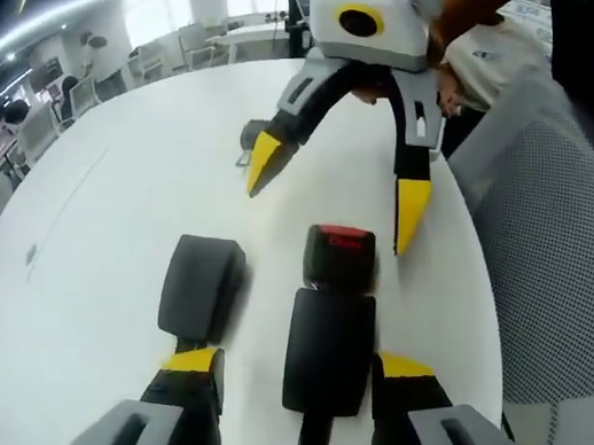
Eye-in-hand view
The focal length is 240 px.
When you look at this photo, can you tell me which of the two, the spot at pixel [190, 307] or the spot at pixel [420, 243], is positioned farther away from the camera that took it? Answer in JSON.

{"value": "spot at pixel [420, 243]"}

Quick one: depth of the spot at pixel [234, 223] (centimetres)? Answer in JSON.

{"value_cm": 21.5}

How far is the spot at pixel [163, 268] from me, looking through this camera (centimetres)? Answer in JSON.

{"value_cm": 18.7}

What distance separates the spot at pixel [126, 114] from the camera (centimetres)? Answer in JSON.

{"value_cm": 46.8}

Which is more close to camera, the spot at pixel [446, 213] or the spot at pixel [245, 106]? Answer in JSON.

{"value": "spot at pixel [446, 213]"}

